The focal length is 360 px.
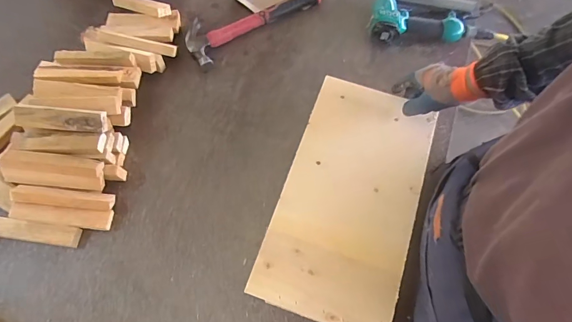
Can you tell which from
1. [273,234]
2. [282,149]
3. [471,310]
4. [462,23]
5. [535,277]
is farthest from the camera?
[462,23]

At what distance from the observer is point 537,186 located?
297 mm

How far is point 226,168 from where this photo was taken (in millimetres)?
664

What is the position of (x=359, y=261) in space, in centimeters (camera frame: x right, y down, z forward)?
(11.8, 16.2, 57.4)

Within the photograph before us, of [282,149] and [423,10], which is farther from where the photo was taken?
[423,10]

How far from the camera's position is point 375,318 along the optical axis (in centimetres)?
53.5

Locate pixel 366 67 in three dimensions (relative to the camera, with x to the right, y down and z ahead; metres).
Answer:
(0.171, -0.200, 0.779)

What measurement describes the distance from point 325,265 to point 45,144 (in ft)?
1.691

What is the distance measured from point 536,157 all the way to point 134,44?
0.719m

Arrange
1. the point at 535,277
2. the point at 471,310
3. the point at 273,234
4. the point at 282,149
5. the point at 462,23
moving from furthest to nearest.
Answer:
1. the point at 462,23
2. the point at 282,149
3. the point at 273,234
4. the point at 471,310
5. the point at 535,277

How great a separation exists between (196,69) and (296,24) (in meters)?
0.247

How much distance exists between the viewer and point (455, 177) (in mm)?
488

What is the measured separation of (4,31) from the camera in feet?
2.810

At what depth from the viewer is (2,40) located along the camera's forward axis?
84.1cm

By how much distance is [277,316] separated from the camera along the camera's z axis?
0.554 meters

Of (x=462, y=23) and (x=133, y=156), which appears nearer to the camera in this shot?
(x=133, y=156)

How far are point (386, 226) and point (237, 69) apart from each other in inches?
17.61

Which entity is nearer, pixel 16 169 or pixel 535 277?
pixel 535 277

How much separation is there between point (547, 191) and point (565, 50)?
0.961ft

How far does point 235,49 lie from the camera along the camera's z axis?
0.797m

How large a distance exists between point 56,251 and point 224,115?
1.255 ft

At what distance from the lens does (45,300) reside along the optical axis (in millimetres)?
563

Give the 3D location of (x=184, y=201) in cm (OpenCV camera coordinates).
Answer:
(-18.5, 7.4, 64.1)
